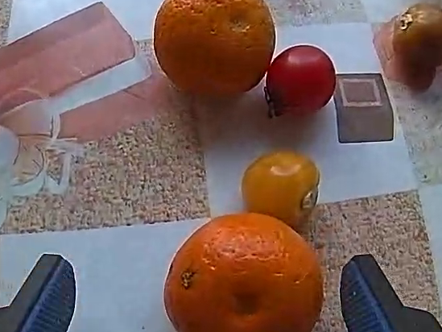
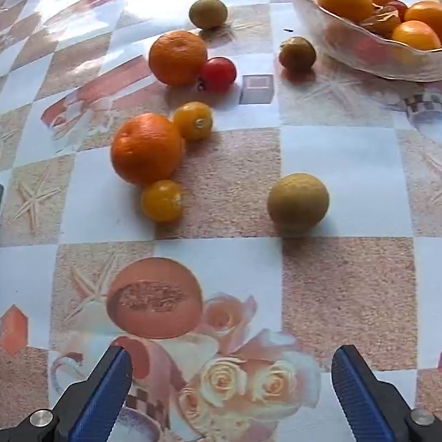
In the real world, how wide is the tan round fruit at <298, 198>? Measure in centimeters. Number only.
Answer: 2.8
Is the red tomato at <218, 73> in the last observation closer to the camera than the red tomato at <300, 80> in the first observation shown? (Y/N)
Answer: N
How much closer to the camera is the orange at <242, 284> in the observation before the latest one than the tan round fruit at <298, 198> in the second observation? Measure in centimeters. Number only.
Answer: 2.9
